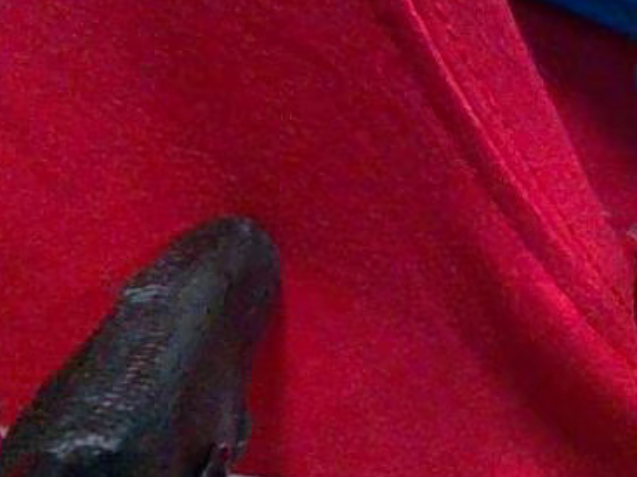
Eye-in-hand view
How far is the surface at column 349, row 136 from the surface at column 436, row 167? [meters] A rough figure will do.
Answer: 0.01 m.
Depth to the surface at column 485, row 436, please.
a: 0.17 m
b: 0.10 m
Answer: b
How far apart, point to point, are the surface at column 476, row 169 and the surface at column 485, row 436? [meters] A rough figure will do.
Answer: 0.04 m.
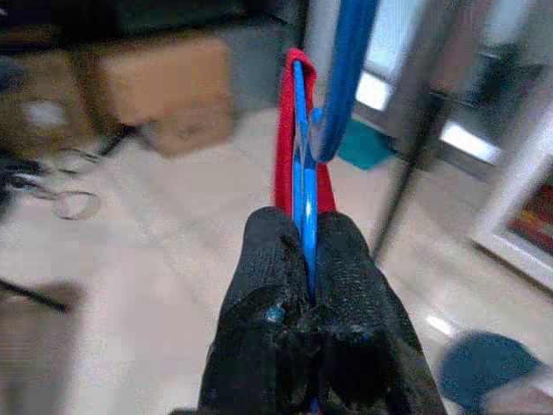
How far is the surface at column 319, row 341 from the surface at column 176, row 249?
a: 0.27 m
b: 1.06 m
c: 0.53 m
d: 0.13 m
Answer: b
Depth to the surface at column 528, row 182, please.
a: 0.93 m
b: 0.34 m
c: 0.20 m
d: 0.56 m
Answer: a
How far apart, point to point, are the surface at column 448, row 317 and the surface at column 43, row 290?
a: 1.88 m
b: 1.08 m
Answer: b
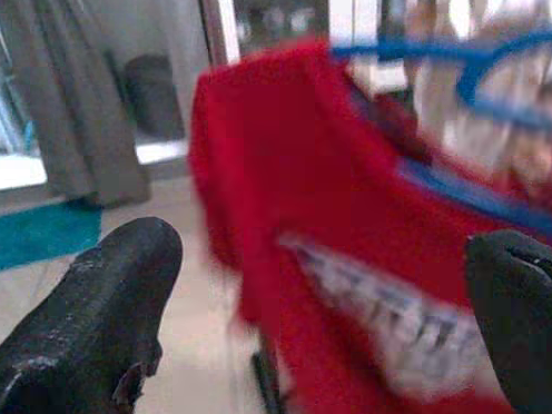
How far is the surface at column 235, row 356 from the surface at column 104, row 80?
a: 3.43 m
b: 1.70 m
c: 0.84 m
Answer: c
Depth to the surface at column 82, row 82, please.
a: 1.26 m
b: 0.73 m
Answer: a
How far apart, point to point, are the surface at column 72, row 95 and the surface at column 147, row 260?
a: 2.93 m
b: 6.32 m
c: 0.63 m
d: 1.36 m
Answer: d
